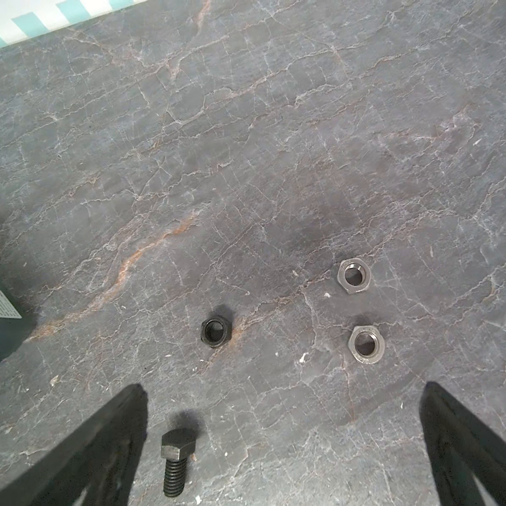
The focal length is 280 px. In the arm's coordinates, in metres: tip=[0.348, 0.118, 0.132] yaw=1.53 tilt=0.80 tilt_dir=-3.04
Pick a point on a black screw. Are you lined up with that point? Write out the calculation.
Black screw: at (177, 464)
Spot straight below the gripper: (304, 371)
Gap right in the image ≈ -0.085 m
Gap up in the image ≈ -0.054 m
Image right, in the arm's axes = (cos(yaw), sin(yaw)) = (cos(1.53), sin(1.53)) = (0.041, 0.999)
Image up, in the arm's axes = (-sin(yaw), cos(yaw)) = (-0.999, 0.041)
Move = gap right × image right + gap up × image up = -0.085 × (0.041, 0.999) + (-0.054) × (-0.999, 0.041) = (0.050, -0.087) m
Goal = tip + move = (0.348, 0.118) + (0.050, -0.087) = (0.398, 0.031) m
Distance to move = √(0.050² + (-0.087)²) = 0.100 m
Lined up (within 0.02 m)? 0.100 ≥ 0.02, so no
